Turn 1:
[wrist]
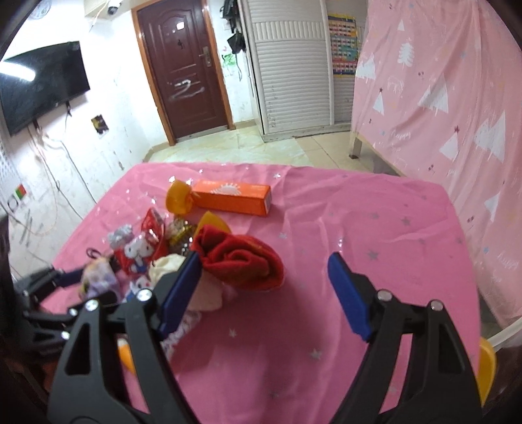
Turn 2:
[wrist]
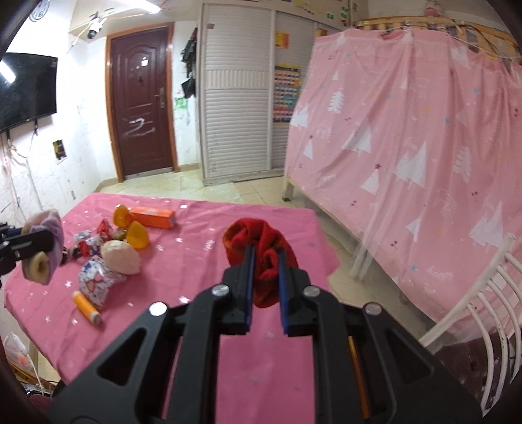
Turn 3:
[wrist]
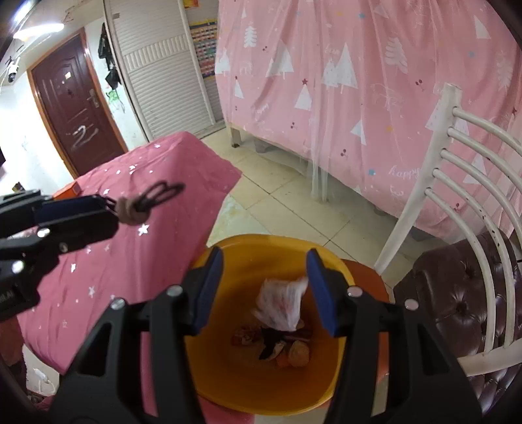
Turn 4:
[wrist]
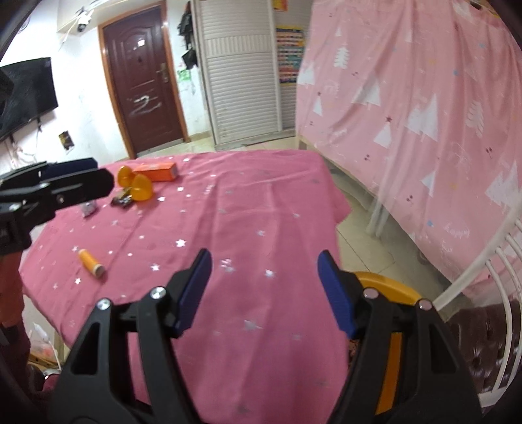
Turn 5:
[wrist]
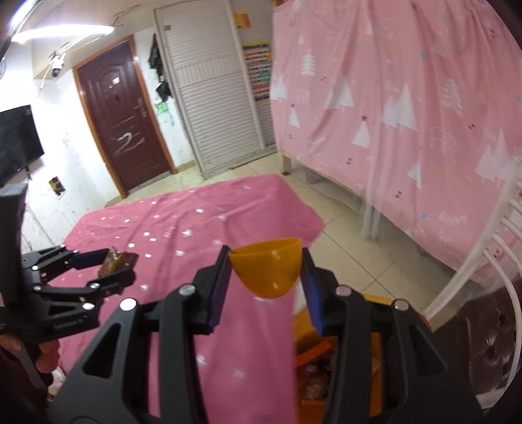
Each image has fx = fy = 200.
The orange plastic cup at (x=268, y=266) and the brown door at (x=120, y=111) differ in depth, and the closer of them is the orange plastic cup.
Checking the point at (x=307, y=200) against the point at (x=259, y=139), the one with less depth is the point at (x=307, y=200).
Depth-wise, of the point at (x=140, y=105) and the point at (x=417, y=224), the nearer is the point at (x=417, y=224).
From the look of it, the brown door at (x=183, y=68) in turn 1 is 1.84 meters from the camera.
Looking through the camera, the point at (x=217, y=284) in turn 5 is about 0.08 meters away.
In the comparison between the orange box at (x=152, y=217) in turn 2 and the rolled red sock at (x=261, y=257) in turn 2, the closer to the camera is the rolled red sock.
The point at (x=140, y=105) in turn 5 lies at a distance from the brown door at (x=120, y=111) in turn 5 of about 0.27 meters.
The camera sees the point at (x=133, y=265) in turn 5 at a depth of 0.16 meters.
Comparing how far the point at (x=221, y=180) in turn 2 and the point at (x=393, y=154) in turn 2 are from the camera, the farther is the point at (x=221, y=180) in turn 2.
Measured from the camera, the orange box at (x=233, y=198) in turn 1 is 0.21 meters away.
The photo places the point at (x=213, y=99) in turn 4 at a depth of 1.74 meters.
